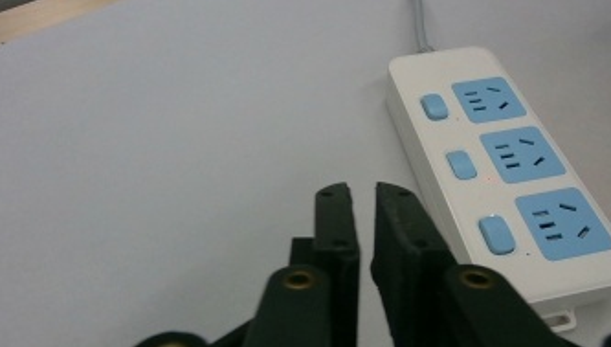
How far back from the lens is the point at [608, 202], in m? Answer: Around 0.214 m.
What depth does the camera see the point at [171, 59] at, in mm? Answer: Around 318 mm.
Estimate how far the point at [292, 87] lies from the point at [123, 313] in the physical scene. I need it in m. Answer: Around 0.179 m.
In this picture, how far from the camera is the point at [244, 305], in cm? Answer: Around 19.4 cm.
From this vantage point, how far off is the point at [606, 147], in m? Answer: Around 0.238 m.
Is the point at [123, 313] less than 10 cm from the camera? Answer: No.
